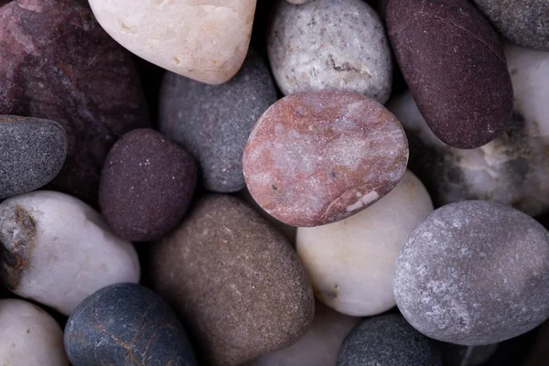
range to the gray pebble seen at (x=218, y=120) ... 20.3cm.
true length of the gray pebble seen at (x=218, y=120) ... 3.6cm.
the pebble seen at (x=324, y=156) measured width ... 3.0cm.
